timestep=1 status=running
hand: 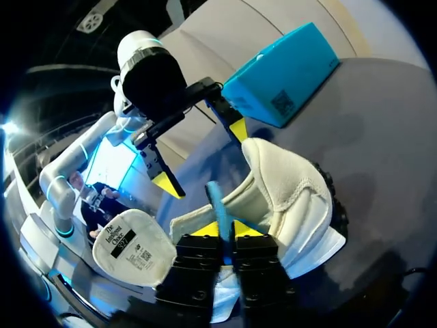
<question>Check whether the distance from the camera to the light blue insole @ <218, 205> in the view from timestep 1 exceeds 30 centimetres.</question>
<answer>no</answer>
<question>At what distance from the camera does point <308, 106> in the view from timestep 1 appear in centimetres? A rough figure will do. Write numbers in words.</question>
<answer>twenty-five centimetres</answer>
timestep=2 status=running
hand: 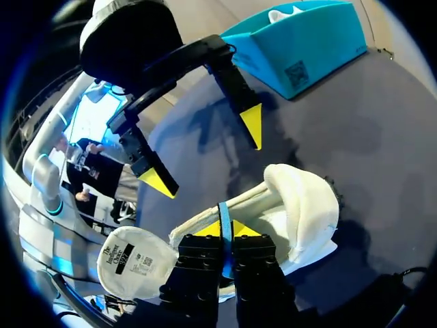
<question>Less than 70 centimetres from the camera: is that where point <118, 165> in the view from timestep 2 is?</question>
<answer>no</answer>
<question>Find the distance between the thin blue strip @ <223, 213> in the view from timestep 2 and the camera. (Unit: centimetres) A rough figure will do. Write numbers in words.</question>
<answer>eleven centimetres</answer>
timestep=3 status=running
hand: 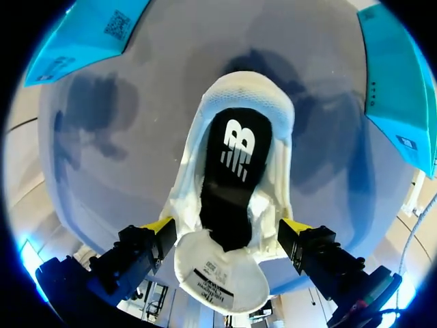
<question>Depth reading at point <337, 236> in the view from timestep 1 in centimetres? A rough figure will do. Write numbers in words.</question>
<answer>nine centimetres</answer>
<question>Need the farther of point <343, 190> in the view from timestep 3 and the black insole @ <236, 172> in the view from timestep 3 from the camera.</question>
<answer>point <343, 190> in the view from timestep 3</answer>
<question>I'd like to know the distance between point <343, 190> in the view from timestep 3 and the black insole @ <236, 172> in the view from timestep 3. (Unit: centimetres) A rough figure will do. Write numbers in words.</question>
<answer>twenty-two centimetres</answer>
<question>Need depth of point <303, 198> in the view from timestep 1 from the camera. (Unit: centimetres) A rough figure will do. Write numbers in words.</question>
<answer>eight centimetres</answer>
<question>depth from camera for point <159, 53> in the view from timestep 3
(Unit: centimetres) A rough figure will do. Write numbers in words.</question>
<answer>thirteen centimetres</answer>
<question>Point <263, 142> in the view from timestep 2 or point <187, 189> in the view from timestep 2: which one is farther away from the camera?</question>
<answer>point <187, 189> in the view from timestep 2</answer>
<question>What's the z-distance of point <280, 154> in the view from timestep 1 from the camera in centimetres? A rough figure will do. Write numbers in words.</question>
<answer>eight centimetres</answer>
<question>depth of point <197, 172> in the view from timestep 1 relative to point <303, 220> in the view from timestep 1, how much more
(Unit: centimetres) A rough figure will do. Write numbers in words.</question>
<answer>forty-seven centimetres</answer>
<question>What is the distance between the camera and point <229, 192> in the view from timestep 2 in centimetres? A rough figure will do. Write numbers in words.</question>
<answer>twenty-four centimetres</answer>
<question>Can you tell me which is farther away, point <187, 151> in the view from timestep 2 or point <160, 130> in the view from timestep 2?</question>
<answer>point <160, 130> in the view from timestep 2</answer>
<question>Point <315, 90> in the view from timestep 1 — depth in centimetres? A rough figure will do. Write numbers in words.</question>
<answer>twenty-six centimetres</answer>
